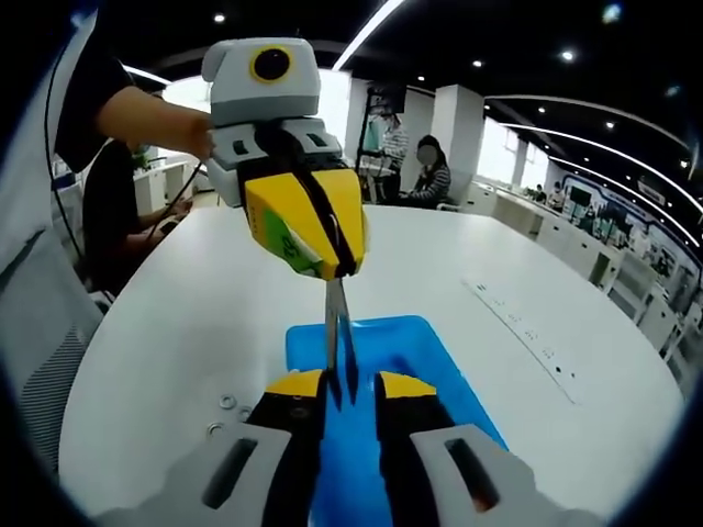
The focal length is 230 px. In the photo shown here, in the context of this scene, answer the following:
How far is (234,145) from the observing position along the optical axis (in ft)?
0.339

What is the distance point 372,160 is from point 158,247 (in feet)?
6.591

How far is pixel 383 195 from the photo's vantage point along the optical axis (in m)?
2.358

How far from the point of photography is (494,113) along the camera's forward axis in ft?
11.844

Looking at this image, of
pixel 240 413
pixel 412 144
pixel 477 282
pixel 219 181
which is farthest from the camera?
pixel 412 144

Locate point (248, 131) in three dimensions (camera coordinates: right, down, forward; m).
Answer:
(-0.064, -0.085, 0.115)

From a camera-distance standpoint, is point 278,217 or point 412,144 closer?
point 278,217

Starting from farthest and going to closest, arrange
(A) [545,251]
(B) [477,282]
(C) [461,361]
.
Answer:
(A) [545,251]
(B) [477,282]
(C) [461,361]

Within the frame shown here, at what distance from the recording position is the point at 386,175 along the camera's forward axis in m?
2.172

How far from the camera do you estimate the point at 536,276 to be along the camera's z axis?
440mm

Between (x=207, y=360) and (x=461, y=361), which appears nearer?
(x=207, y=360)

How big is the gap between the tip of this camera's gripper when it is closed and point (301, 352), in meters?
0.062

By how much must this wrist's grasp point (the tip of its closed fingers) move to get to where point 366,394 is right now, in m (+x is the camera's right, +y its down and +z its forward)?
(0.008, 0.047, 0.053)

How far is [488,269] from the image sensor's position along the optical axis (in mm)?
432

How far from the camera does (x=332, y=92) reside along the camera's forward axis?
3397 millimetres

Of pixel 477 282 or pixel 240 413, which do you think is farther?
pixel 477 282

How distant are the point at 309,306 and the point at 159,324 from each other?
193 millimetres

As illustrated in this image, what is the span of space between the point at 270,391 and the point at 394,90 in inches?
76.54

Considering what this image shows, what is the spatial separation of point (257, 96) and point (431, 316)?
0.969ft

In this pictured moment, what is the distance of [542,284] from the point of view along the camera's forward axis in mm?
404

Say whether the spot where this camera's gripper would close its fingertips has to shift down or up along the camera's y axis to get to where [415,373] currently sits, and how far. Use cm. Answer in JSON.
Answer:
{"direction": "down", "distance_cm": 3.6}

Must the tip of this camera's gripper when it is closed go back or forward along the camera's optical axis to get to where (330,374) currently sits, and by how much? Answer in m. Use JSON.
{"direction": "back", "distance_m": 0.020}

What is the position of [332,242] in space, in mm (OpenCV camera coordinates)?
(-7, -9, 82)

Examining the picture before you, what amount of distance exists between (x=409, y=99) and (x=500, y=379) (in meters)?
5.041

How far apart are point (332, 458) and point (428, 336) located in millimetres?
128

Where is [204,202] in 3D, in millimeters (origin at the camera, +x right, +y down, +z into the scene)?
(-2377, -1064, 3068)

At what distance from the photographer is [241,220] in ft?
1.678
